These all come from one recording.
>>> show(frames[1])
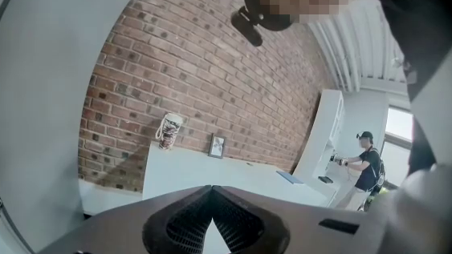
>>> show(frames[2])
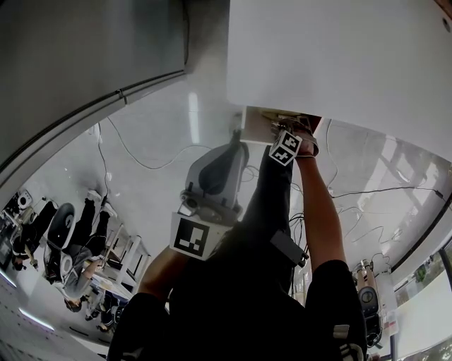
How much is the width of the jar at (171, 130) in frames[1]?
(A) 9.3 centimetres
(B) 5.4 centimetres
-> (A)
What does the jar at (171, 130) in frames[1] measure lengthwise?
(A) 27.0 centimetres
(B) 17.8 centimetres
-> (B)
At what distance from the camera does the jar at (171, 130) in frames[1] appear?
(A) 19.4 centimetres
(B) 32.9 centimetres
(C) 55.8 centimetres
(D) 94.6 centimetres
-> (C)
